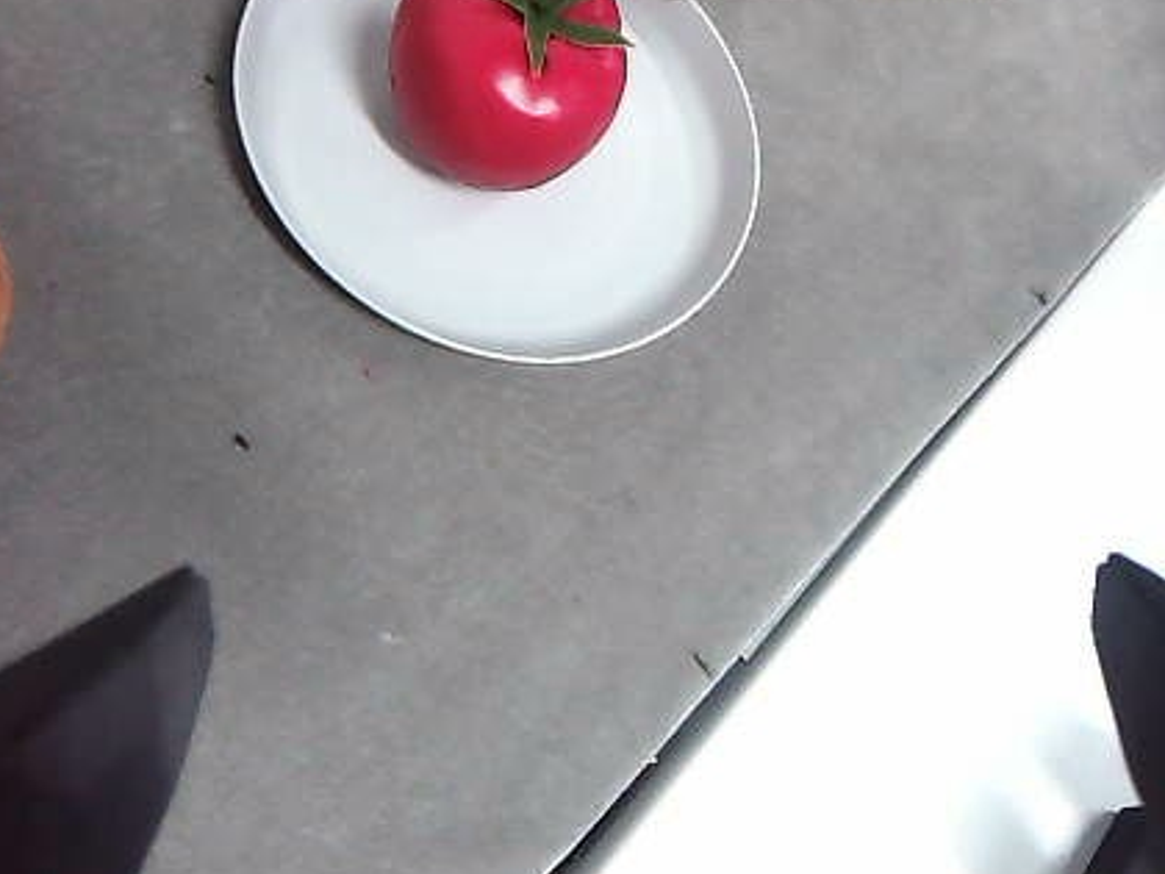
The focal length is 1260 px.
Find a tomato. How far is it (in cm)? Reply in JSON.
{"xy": [508, 62], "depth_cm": 39.4}
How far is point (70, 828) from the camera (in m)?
0.098
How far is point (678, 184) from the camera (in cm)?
46.9
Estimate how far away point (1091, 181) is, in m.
0.560
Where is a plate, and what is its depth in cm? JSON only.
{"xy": [583, 264], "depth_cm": 44.1}
